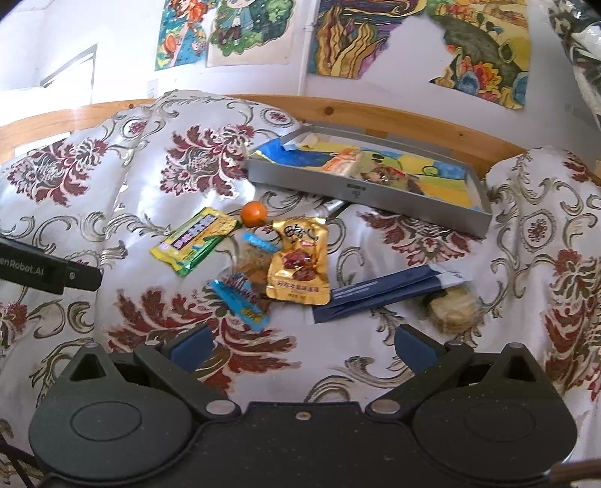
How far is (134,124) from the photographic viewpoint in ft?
1.376

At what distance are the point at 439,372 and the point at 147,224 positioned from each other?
0.341 metres

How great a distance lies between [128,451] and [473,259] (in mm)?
339

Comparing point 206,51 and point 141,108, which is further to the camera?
point 206,51

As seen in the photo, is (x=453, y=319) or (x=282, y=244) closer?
(x=453, y=319)

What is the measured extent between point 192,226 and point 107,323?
168 millimetres

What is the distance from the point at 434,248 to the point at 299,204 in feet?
0.635

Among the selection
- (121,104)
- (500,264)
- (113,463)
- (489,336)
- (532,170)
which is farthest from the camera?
(121,104)

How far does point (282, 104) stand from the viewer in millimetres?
567

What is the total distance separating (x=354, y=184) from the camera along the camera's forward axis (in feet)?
1.126

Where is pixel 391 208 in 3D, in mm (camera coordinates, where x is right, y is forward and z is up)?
(112, 344, 65)

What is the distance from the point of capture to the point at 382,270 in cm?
29.2

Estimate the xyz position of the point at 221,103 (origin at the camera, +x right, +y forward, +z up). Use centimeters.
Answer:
(-15.9, 46.8, 30.1)

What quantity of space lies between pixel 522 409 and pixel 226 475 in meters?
0.065

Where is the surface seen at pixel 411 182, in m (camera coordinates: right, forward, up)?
(0.171, 0.410, 0.121)

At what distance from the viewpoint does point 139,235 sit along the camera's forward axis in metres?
0.287

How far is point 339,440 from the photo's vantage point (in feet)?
0.152

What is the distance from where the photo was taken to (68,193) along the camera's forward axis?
0.288m

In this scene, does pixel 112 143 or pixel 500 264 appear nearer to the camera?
pixel 500 264

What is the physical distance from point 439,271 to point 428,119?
385 mm

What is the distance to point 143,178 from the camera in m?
0.332

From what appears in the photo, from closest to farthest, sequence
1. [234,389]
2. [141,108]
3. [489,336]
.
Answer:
[234,389]
[489,336]
[141,108]

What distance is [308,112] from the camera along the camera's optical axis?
1.832 ft
